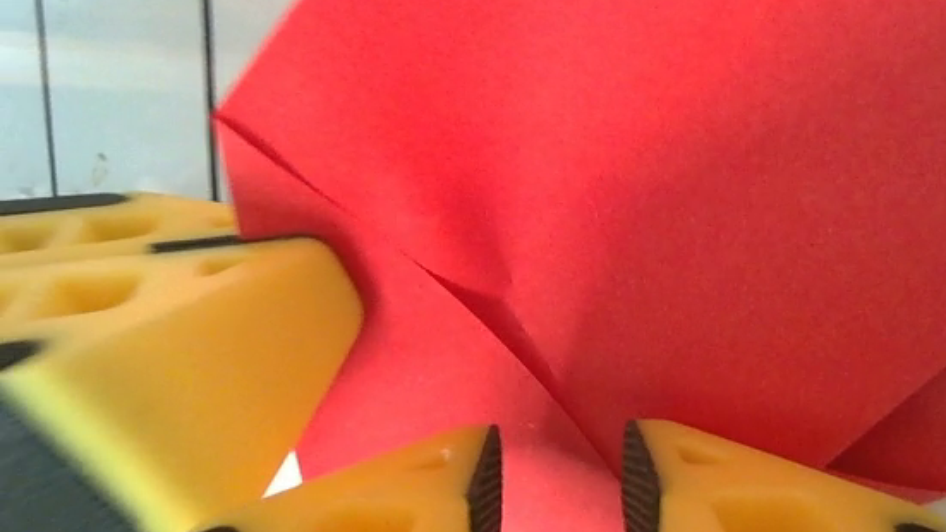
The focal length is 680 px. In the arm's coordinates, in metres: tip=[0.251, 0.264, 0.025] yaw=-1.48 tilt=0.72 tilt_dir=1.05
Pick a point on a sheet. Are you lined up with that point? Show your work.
Sheet: at (721, 98)
Where the gripper would land, going straight down: (591, 440)
Offset right in the picture ~ 0.020 m
Offset up in the picture ~ 0.048 m
Picture right, in the arm's axes = (cos(yaw), sin(yaw)) = (cos(-1.48), sin(-1.48)) = (0.091, -0.996)
Picture up, in the arm's axes = (-sin(yaw), cos(yaw)) = (0.996, 0.091)
Move = offset right * picture right + offset up * picture up = 0.020 * (0.091, -0.996) + 0.048 * (0.996, 0.091) = (0.050, -0.016) m
Target = tip + move = (0.251, 0.264) + (0.050, -0.016) = (0.301, 0.248) m
Distance to move = sqrt(0.050**2 + (-0.016)**2) = 0.052 m
Lined up (within 0.02 m)? 0.052 >= 0.02, so no
